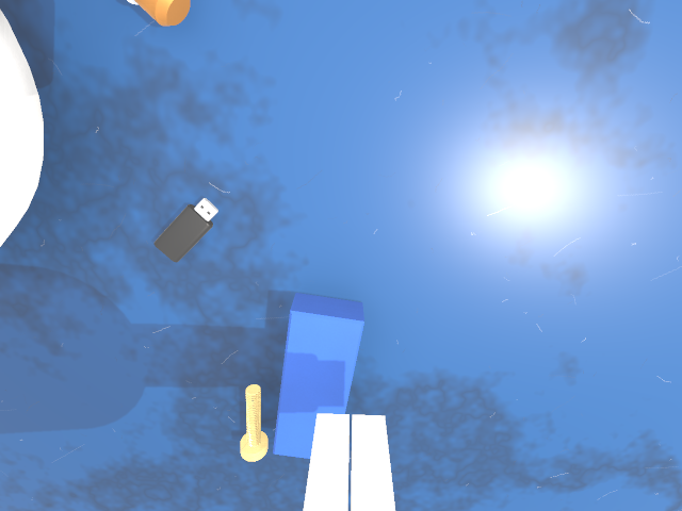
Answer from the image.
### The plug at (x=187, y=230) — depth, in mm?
Approximately 145 mm.

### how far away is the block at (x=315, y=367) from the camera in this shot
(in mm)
151 mm from the camera.

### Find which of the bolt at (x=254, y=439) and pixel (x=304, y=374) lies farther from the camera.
The more distant is the bolt at (x=254, y=439).

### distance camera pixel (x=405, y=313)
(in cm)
It's about 16.3 cm away.

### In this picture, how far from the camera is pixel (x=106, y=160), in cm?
I'd say 14.0 cm.

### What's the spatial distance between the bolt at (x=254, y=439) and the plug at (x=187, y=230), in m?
Close to 0.119 m.

